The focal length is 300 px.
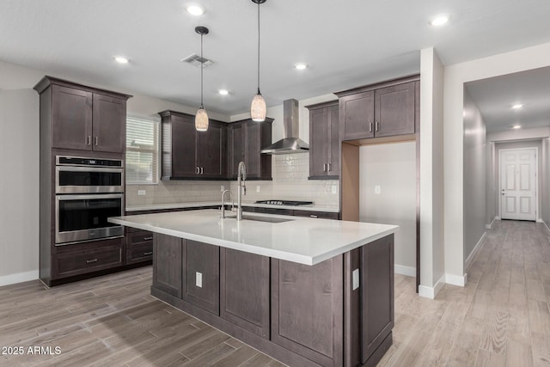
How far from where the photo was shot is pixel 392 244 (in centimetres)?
233

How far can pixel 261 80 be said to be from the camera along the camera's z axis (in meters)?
4.27

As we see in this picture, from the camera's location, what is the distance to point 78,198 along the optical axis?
370 cm

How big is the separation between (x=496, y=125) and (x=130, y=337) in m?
8.62

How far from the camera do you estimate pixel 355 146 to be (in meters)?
4.44

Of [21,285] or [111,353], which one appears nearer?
[111,353]

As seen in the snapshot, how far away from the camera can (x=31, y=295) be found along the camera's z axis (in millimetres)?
3303

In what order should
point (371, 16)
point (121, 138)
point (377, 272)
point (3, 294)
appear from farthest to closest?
point (121, 138), point (3, 294), point (371, 16), point (377, 272)

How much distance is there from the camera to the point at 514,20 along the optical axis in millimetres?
2621

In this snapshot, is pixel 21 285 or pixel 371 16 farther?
pixel 21 285

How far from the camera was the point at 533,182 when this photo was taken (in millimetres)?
8797

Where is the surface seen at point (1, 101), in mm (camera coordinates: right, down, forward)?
(-3259, -972, 3586)

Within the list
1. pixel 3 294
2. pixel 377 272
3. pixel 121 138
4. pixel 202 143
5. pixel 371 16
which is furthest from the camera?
pixel 202 143

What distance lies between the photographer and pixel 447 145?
364 centimetres

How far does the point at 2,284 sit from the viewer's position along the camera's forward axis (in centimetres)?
356

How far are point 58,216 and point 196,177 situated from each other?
2.20 metres

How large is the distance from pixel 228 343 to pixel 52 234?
2.65 meters

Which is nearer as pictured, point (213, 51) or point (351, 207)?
point (213, 51)

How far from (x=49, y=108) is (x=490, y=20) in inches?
184

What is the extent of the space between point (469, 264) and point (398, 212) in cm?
146

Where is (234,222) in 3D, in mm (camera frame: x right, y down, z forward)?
(-360, 341, 2654)

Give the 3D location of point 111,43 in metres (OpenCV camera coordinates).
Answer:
(-1.69, -1.45, 3.11)

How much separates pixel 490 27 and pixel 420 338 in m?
2.79
